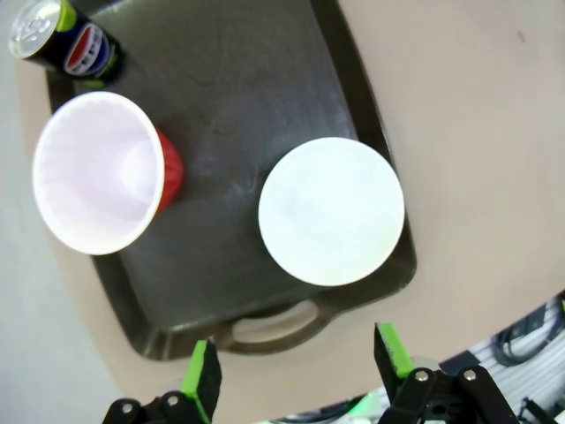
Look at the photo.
Of the spot at pixel [72, 61] and the spot at pixel [177, 210], the more distant from the viewpoint is the spot at pixel [177, 210].
Along the camera's viewing axis, the tray at [239, 106] is 27 cm out.
The vector from the tray at [239, 106] to the spot at pixel [67, 335] has a length of 32 cm.
The spot at pixel [106, 219] and the spot at pixel [370, 367] sit about 31 cm from each other.
From the lens, the spot at pixel [416, 26] is about 27 cm away.
Seen from the camera, the spot at pixel [370, 367] lies at a depth of 32 cm.
Measured in 3D, the distance from the spot at pixel [376, 124] to the spot at pixel [416, 26] is 13 cm.
